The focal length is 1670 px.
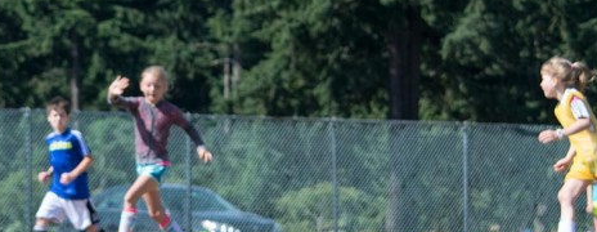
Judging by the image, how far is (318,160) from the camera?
22705mm

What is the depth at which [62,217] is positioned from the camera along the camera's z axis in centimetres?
1535

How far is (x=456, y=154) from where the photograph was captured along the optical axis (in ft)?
78.9

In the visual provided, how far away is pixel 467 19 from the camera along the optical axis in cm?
3800

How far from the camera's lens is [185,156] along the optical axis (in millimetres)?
21290

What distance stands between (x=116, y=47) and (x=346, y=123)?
35.9m

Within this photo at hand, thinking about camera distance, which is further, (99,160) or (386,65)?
(386,65)

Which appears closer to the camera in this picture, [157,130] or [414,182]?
[157,130]

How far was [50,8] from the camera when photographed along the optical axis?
2338 inches

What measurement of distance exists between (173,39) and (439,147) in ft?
113

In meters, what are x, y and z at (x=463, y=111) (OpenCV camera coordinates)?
(4.33, -0.11, 44.14)

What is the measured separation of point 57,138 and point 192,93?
45.9 meters

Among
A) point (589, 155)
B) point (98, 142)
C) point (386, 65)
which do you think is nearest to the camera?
point (589, 155)

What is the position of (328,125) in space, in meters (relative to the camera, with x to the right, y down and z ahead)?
(0.41, 0.13, 22.73)

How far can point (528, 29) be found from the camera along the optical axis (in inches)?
1558

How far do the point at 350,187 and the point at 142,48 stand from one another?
36172 millimetres

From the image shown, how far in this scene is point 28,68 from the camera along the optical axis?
5989cm

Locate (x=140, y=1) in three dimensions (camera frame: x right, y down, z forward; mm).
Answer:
(-5839, -4224, 61739)

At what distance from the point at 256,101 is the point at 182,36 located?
43.6 ft

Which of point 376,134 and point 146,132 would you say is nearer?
point 146,132

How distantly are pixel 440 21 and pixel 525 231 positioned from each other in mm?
14515

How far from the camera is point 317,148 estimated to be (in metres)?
22.7

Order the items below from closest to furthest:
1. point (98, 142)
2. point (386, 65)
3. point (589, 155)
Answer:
point (589, 155), point (98, 142), point (386, 65)
